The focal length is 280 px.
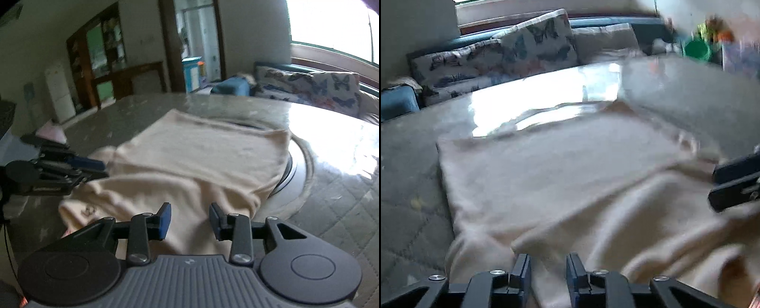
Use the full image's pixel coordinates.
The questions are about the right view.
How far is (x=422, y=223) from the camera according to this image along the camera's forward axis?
222 mm

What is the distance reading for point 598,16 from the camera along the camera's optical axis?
2424 millimetres

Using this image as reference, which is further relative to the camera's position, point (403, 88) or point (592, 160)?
point (403, 88)

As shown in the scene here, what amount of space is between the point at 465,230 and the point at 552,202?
0.079 metres

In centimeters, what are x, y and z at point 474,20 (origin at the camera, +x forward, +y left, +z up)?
(229.9, 86.6, 129.3)

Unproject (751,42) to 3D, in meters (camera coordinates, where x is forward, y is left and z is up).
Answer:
(1.770, -1.468, 0.965)

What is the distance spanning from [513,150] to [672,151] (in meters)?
0.185

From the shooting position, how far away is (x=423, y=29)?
1.634m

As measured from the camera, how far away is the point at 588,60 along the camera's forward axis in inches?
79.76

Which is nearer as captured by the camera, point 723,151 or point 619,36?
point 723,151

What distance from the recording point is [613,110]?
41.4cm

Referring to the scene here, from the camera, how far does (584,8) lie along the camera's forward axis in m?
2.757

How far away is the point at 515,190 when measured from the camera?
0.253 meters

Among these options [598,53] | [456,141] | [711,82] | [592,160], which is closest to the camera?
[592,160]

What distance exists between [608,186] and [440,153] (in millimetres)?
197

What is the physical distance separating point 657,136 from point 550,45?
5.723 feet

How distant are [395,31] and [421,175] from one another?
1.849m

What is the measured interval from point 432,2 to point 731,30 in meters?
2.417

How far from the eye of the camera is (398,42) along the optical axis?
1570mm

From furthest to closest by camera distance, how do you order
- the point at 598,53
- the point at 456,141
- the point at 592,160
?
the point at 598,53 → the point at 456,141 → the point at 592,160

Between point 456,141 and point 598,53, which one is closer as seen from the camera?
point 456,141

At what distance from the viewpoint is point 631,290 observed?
3.53 inches

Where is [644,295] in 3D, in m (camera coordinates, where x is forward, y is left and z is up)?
(0.090, -0.029, -0.051)
